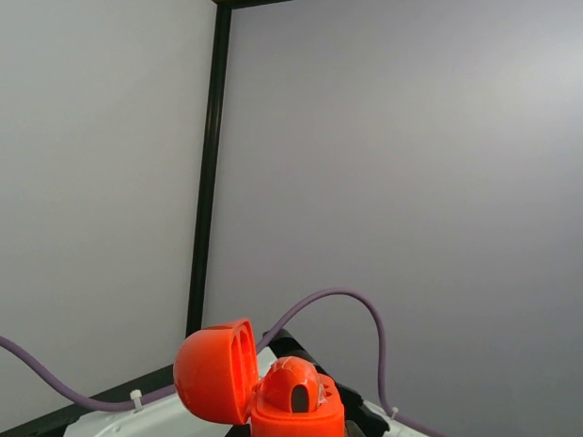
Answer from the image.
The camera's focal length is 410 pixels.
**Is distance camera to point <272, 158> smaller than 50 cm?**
No

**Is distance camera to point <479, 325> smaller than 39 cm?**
No

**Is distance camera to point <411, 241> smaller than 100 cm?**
Yes

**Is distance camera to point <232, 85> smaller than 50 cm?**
No

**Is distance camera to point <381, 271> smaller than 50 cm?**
No

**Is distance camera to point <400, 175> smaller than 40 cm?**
No

